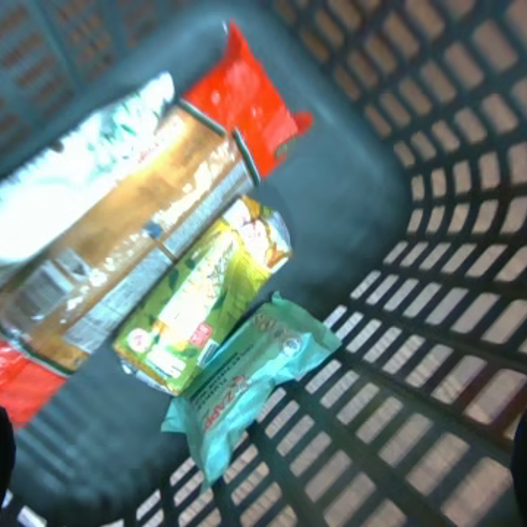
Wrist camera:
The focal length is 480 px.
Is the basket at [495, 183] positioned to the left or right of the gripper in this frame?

right

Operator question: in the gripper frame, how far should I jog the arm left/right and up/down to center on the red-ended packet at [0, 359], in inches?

left by 6.0 in, then down by 4.1 in

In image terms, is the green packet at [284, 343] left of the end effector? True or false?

false

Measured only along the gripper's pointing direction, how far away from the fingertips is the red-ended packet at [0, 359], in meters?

0.158 m

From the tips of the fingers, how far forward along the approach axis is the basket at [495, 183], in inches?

8.5 in

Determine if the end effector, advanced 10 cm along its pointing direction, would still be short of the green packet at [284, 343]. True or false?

true

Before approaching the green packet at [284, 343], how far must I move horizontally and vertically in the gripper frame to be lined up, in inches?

right by 0.8 in, then down by 4.2 in

